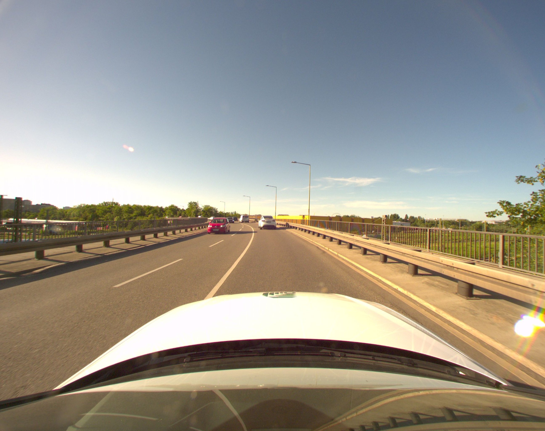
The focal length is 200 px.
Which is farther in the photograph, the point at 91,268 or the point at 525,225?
the point at 525,225

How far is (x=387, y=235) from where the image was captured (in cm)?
1070

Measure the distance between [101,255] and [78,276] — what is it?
10.7 ft

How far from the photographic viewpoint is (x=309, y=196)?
91.5 feet

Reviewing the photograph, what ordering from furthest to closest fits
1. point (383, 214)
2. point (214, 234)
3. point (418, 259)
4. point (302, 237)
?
point (383, 214)
point (214, 234)
point (302, 237)
point (418, 259)

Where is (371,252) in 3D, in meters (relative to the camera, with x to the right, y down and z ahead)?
(3.65, 1.44, 7.87)

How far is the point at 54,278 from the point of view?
5134mm

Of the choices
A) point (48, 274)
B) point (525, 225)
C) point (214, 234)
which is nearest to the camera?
point (48, 274)

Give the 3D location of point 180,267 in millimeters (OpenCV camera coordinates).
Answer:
(-2831, 1546, 6052)

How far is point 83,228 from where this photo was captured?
37.5 feet

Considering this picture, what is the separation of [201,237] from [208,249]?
6.04m

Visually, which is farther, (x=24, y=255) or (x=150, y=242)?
(x=150, y=242)

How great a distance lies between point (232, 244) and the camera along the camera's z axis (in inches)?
429

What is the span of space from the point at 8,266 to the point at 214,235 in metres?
10.3

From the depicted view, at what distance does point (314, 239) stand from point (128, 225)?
44.0 feet

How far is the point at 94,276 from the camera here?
5.33 metres

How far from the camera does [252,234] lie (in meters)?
16.4

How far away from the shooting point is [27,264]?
6.18 metres

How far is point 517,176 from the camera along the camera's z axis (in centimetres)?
964

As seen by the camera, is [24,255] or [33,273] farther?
[24,255]

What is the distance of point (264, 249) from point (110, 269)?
543 centimetres

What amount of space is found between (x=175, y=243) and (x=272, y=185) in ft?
124

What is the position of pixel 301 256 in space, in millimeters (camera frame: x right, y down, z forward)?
(941, 1543, 7525)
